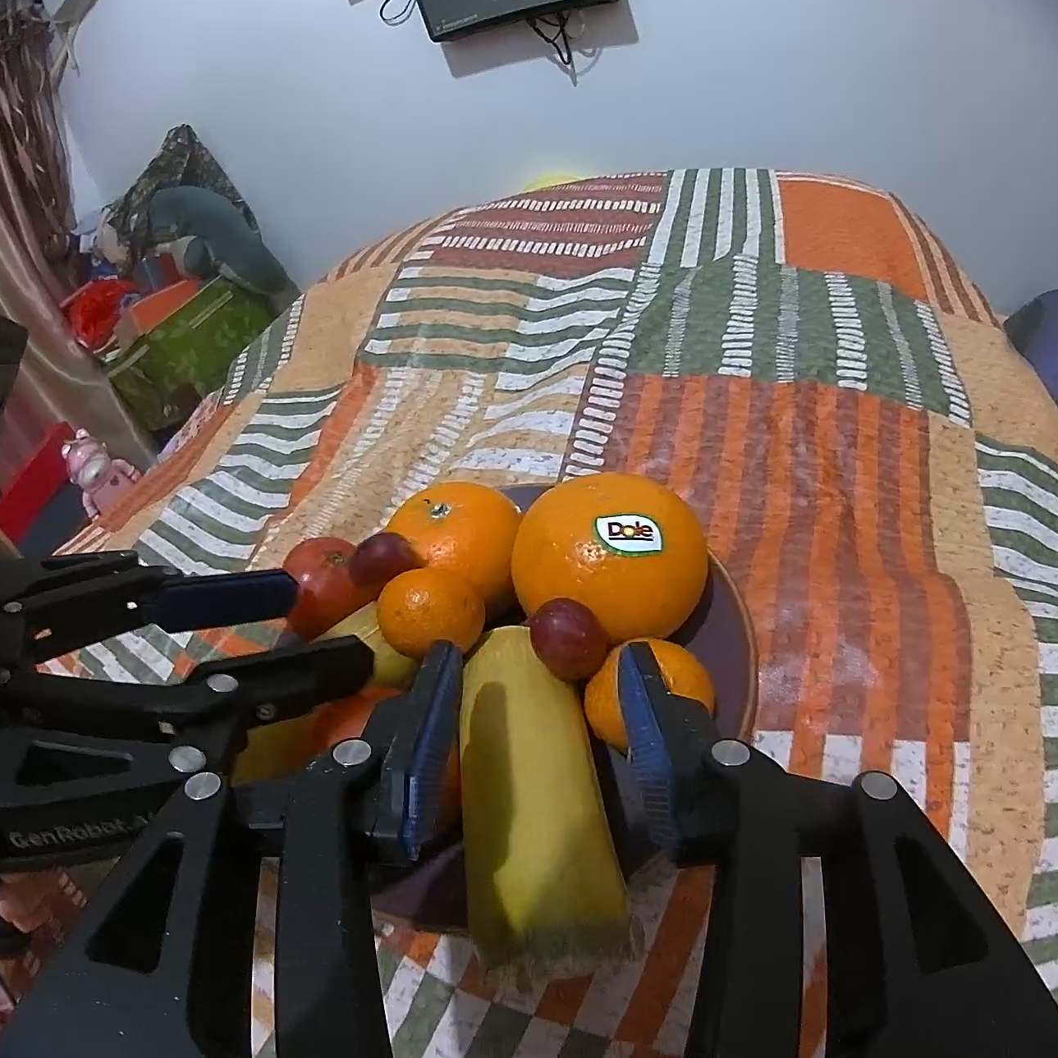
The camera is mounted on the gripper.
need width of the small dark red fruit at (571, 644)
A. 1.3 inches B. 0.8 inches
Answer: B.
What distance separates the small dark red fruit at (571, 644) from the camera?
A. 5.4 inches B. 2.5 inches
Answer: A.
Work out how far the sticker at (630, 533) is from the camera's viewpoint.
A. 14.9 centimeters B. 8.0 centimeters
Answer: A.
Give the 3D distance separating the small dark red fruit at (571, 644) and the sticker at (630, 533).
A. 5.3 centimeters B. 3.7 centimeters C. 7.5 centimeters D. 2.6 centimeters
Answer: B.
